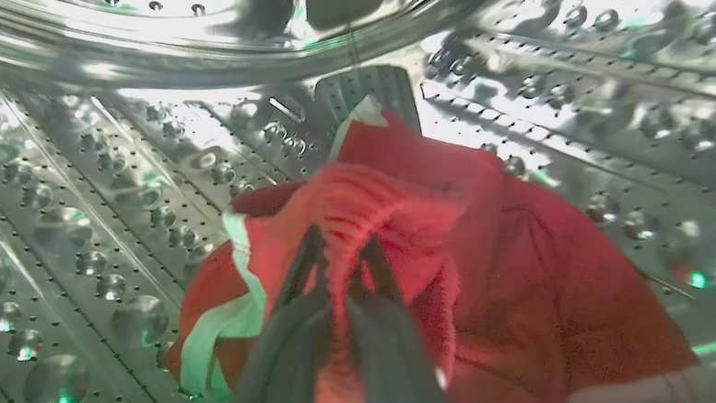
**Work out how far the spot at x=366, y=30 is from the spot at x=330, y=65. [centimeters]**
3.6 centimeters

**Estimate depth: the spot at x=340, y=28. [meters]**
0.324 meters

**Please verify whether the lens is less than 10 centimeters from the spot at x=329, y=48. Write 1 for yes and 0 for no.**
0

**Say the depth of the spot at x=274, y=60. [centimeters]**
31.4 centimeters

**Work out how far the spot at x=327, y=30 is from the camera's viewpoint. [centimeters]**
32.4 centimeters

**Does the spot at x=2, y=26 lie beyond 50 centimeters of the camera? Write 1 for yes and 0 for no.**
0

